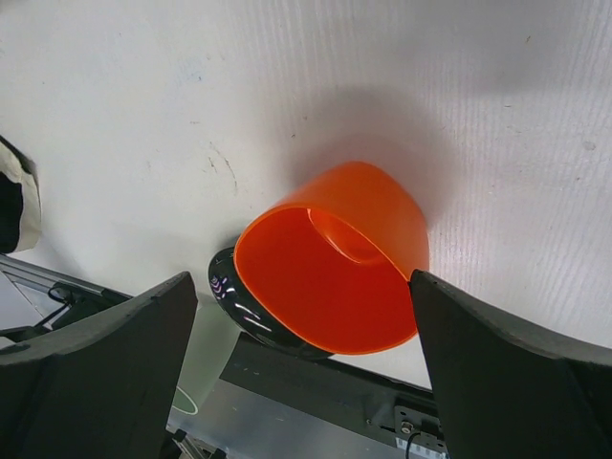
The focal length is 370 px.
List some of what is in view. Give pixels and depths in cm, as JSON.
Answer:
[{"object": "rigid orange bowl", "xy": [335, 263], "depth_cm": 28.7}]

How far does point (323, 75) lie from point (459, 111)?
7.9cm

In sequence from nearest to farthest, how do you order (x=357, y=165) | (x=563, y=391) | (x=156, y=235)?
(x=563, y=391)
(x=357, y=165)
(x=156, y=235)

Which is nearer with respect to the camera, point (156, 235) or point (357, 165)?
point (357, 165)

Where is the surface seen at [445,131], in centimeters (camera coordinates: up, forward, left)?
(5.7, 20.5, -7.6)

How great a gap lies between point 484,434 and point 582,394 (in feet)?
0.131

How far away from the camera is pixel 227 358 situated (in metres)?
0.419

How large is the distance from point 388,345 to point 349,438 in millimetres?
351

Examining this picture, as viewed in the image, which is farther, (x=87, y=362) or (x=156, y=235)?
(x=156, y=235)

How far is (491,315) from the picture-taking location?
0.317 feet

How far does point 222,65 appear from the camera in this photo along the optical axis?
242 millimetres

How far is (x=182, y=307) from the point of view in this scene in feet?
0.436

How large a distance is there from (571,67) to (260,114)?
173mm

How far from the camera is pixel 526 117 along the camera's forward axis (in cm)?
18.3

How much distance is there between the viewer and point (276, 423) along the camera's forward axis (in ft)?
1.951

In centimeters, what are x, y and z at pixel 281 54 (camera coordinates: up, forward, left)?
(10.7, 22.0, 1.5)

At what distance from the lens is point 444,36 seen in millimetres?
178

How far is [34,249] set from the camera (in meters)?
0.610
